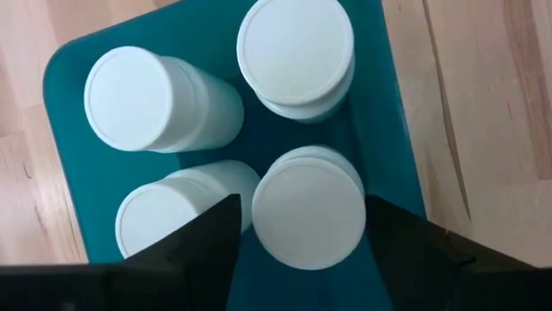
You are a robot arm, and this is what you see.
Does pointing the jaws straight at the cap require an upward or a downward shift in the gripper camera image? up
